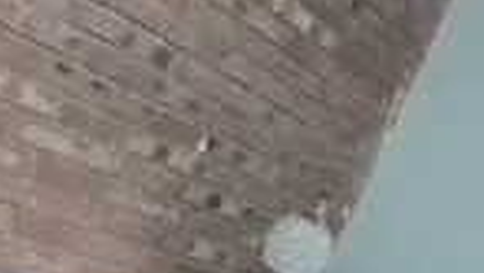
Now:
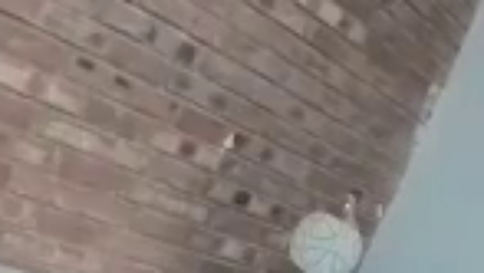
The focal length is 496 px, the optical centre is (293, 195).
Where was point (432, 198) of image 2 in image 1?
[398, 201]
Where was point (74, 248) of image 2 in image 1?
[48, 251]
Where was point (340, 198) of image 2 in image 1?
[311, 201]
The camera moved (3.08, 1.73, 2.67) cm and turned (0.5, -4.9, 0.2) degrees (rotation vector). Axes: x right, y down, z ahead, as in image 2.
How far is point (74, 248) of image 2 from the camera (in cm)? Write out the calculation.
Same point in image 1: (48, 251)
Lens distortion: too large to triangulate
Depth by eye ≈ 94.0 cm
